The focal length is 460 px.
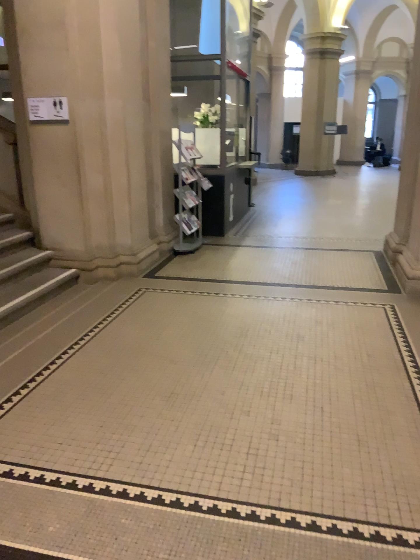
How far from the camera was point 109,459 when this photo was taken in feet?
7.21

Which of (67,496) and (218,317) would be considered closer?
(67,496)

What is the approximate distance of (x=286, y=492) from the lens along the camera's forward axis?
199 cm

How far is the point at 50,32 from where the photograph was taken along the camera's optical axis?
433cm

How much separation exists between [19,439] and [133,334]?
4.40 feet

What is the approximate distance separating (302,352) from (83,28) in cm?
356

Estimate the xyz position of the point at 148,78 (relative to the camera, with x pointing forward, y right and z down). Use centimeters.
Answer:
(495, -64, -208)

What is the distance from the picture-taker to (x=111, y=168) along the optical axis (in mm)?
4832

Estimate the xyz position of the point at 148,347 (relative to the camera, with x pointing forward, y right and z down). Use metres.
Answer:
(3.36, -0.44, 0.54)

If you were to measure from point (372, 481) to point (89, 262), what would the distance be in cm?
364

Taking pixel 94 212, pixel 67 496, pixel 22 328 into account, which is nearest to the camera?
pixel 67 496

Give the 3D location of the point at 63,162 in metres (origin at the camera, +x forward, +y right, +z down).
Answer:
(4.66, -1.46, -1.13)

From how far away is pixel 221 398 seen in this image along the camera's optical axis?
2.72 m

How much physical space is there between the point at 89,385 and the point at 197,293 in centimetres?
187

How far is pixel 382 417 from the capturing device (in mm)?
2512

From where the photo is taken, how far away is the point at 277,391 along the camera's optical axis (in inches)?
110

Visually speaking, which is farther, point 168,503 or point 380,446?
point 380,446

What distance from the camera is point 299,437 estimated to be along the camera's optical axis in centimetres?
236

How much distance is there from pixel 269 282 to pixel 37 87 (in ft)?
9.77

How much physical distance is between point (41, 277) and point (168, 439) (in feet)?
8.75

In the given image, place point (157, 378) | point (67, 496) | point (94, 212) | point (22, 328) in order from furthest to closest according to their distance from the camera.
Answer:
1. point (94, 212)
2. point (22, 328)
3. point (157, 378)
4. point (67, 496)

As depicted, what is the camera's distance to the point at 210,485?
80.1 inches

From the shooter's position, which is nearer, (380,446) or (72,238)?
(380,446)
